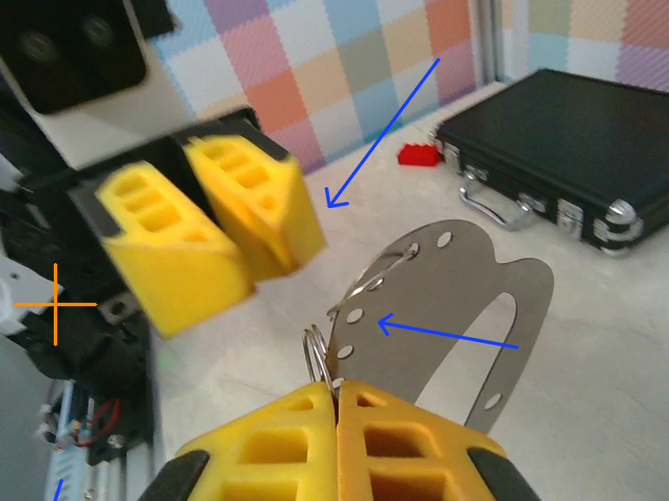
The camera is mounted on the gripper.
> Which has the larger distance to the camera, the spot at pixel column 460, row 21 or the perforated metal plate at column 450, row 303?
the spot at pixel column 460, row 21
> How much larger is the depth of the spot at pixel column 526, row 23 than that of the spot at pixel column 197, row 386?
9.4 in
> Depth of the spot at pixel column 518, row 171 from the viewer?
18.2 in
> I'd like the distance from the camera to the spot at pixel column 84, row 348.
15.9 in
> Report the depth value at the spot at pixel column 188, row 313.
4.4 in
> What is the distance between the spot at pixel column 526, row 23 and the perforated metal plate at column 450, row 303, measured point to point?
29.4 in
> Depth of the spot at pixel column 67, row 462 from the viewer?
17.0 in
